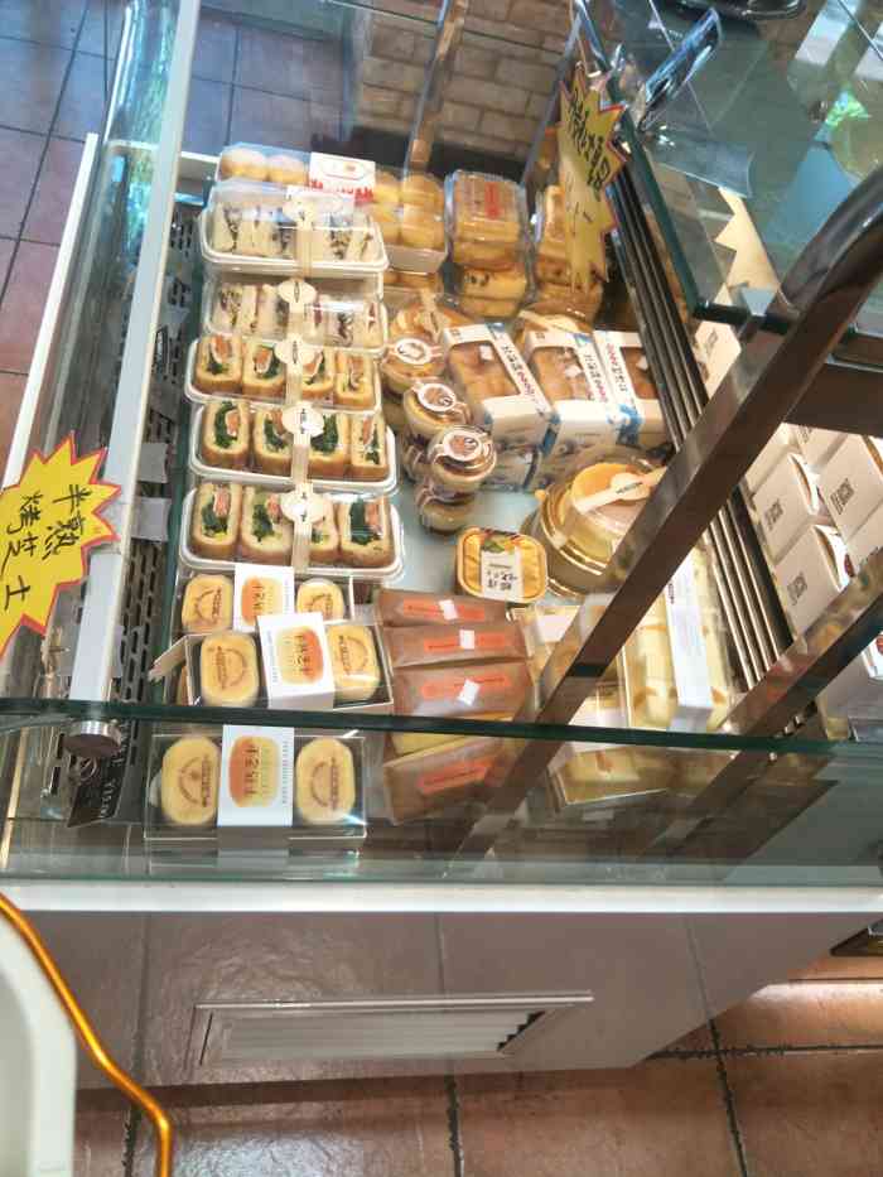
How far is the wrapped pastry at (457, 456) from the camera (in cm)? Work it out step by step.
Edge pixels: (426, 458), (497, 458)
Physical size ≈ 8.1 cm
Size in pixels = 497 − 426 = 71 px
Focal length ≈ 820 px
Depth = focal length × physical size / size in pixels = 820 × 8.1 / 71 = 93.5 cm
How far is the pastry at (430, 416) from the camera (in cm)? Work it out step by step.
Edge pixels: (401, 412), (467, 412)
Physical size ≈ 7.8 cm
Size in pixels = 467 − 401 = 66 px
Depth = focal length × physical size / size in pixels = 820 × 7.8 / 66 = 96.9 cm
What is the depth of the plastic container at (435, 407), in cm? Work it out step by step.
Edge pixels: (401, 412), (468, 413)
Physical size ≈ 7.9 cm
Size in pixels = √((468 − 401)² + (413 − 412)²) = 67 px
Depth = focal length × physical size / size in pixels = 820 × 7.9 / 67 = 96.7 cm
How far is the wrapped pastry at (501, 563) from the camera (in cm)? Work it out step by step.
Edge pixels: (454, 568), (547, 568)
Physical size ≈ 10.7 cm
Size in pixels = 547 − 454 = 93 px
Depth = focal length × physical size / size in pixels = 820 × 10.7 / 93 = 94.3 cm
